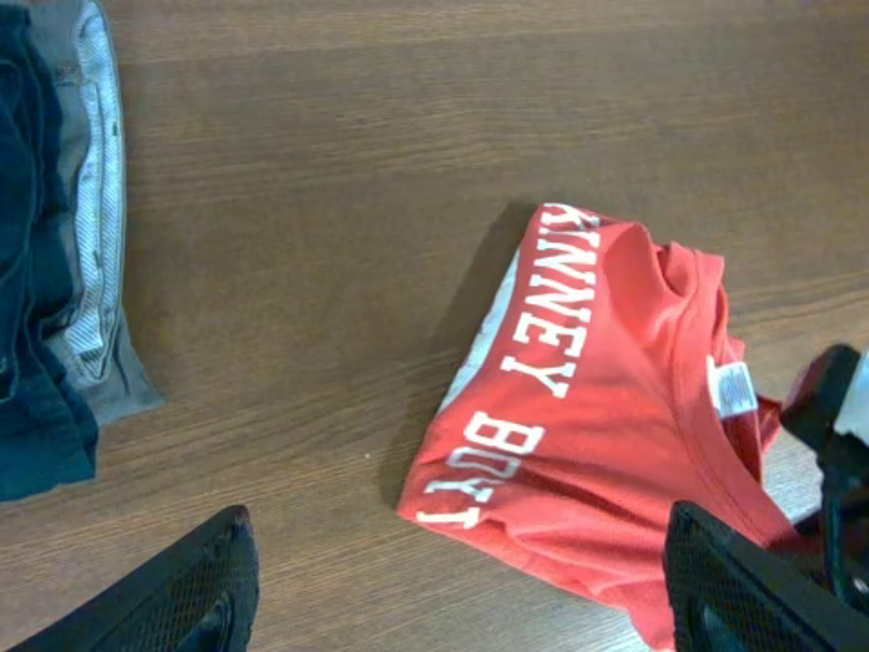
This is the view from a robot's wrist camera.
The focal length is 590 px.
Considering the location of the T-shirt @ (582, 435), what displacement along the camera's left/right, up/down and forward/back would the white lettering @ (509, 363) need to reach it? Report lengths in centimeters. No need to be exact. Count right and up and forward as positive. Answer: 4, -4, 0
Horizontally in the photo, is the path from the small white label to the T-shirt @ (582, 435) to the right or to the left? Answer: left
